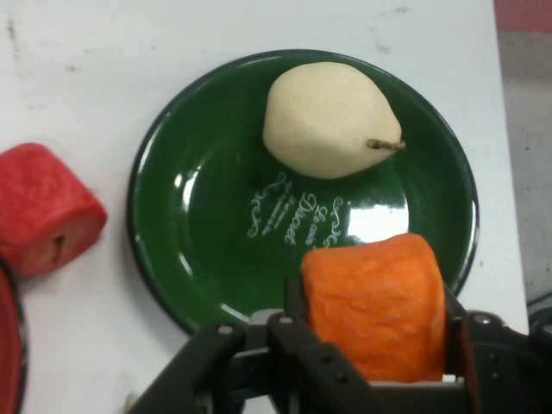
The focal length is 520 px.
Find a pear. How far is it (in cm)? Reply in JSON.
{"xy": [332, 125], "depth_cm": 31.5}
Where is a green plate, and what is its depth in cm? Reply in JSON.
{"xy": [225, 222], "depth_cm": 35.4}
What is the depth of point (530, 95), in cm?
103.6
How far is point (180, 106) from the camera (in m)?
0.347
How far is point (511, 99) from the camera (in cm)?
103.1
